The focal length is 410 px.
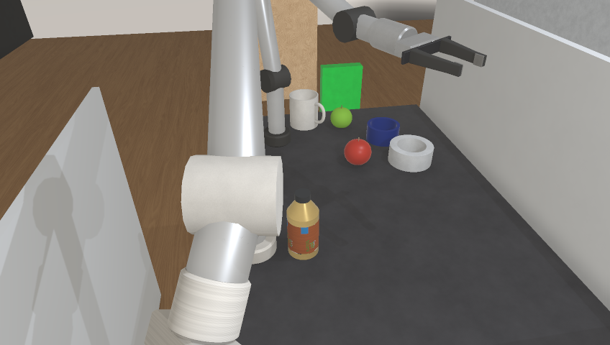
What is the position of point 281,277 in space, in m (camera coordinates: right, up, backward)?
(-0.044, -0.197, -0.777)

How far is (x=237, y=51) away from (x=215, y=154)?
0.14m

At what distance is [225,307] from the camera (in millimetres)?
330

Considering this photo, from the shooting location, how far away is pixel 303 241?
0.79 meters

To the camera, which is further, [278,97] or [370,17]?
[278,97]

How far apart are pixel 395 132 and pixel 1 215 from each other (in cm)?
213.6

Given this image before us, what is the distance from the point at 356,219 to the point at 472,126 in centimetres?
45.5

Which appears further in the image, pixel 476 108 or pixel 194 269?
pixel 476 108

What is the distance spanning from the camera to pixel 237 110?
386 mm

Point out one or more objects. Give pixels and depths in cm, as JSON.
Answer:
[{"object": "bottle", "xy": [303, 226], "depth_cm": 76.5}, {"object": "mug", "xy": [305, 109], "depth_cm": 122.6}]

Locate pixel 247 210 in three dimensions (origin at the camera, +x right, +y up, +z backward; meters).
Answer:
(-0.046, -0.030, -0.330)

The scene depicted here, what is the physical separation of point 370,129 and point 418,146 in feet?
0.47

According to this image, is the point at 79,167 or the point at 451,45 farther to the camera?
the point at 79,167

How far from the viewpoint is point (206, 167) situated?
33.8 centimetres

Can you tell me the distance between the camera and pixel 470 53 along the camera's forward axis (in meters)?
0.68

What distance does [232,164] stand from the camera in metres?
0.34

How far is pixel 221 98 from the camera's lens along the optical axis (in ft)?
1.30

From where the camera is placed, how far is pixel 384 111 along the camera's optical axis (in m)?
1.37
